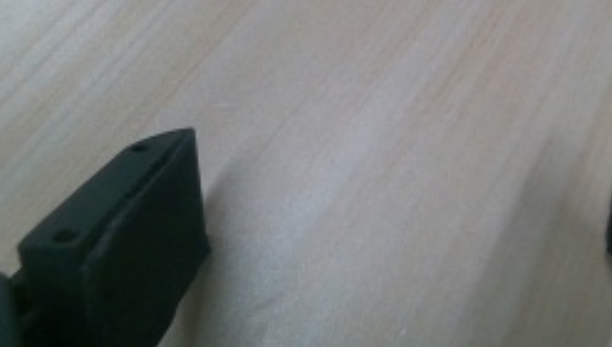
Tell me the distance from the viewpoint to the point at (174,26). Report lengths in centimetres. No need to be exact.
13
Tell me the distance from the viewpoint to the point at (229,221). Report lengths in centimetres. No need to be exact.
11
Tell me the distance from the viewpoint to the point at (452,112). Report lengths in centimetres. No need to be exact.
12
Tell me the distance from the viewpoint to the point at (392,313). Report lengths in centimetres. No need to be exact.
10
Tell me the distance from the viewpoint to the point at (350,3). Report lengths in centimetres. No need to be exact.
13
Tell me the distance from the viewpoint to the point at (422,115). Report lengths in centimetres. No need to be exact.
12
